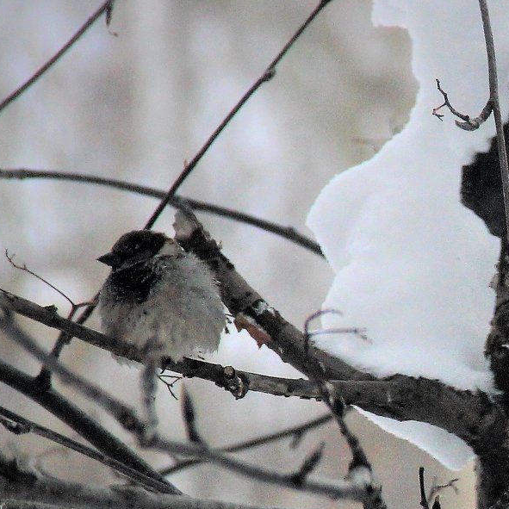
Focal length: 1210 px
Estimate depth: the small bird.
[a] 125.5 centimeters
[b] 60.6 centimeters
[b]
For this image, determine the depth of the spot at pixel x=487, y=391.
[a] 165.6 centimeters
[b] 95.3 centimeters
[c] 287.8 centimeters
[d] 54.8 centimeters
[d]
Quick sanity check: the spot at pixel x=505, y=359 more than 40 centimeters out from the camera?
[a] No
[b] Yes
[b]
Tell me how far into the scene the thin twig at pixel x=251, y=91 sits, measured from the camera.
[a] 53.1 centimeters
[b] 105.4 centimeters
[a]
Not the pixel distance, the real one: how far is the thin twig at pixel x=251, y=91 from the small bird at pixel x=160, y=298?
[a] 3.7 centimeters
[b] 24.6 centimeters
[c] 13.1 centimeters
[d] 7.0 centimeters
[c]
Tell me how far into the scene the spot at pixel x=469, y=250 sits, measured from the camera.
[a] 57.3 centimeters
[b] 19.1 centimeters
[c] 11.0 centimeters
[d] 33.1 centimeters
[a]
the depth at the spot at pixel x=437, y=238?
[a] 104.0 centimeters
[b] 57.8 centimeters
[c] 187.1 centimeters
[b]
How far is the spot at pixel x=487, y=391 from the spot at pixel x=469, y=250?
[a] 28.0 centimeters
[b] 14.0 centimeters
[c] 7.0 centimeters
[c]
